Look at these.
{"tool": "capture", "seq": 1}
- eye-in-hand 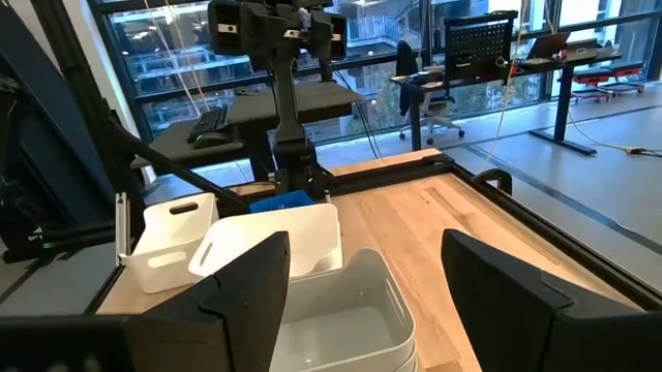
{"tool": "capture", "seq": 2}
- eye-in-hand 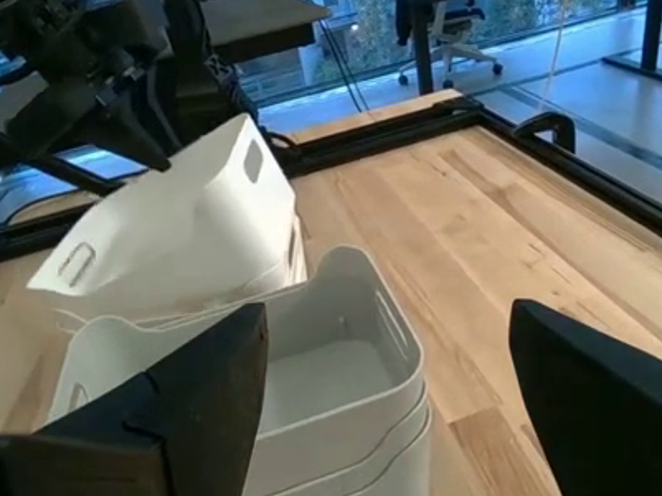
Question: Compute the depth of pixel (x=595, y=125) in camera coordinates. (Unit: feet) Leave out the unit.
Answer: 9.0

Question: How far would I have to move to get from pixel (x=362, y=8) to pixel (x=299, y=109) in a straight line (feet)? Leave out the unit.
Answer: 2.5

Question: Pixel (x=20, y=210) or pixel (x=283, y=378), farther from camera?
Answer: pixel (x=20, y=210)

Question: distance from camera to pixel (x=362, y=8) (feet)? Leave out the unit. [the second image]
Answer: 11.2

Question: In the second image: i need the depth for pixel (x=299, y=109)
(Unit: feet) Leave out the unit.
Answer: 11.2

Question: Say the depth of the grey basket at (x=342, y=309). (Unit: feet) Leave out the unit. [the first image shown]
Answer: 1.3

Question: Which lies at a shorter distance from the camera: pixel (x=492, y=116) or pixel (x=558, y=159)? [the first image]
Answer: pixel (x=558, y=159)

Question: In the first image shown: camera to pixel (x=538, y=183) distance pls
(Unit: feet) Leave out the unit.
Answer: 8.4

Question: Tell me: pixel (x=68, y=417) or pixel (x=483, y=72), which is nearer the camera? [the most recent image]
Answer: pixel (x=68, y=417)

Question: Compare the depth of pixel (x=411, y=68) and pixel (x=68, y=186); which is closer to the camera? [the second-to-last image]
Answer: pixel (x=68, y=186)

